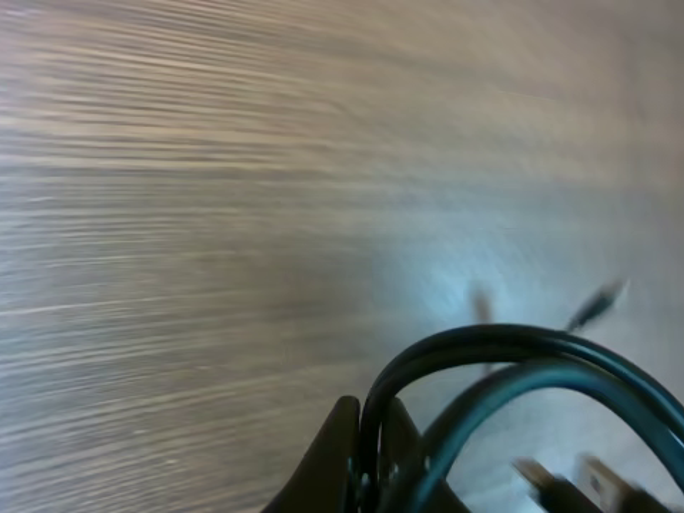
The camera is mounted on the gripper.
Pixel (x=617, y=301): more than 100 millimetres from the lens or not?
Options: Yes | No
Yes
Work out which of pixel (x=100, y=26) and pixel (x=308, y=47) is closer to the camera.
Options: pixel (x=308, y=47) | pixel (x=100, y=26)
pixel (x=100, y=26)
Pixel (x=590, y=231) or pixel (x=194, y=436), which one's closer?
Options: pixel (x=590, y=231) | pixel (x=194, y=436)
pixel (x=194, y=436)
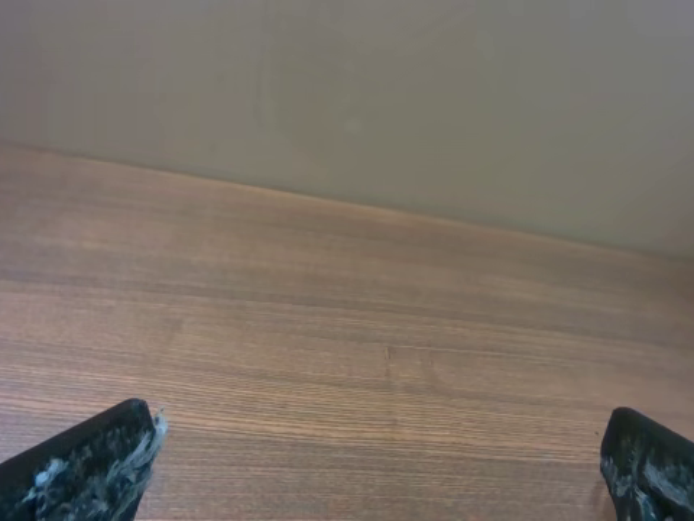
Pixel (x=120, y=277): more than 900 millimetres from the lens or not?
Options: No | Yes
No
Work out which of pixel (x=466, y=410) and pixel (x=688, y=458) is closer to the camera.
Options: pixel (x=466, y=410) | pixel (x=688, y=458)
pixel (x=688, y=458)
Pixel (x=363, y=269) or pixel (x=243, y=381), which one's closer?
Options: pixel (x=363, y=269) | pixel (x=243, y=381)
pixel (x=243, y=381)
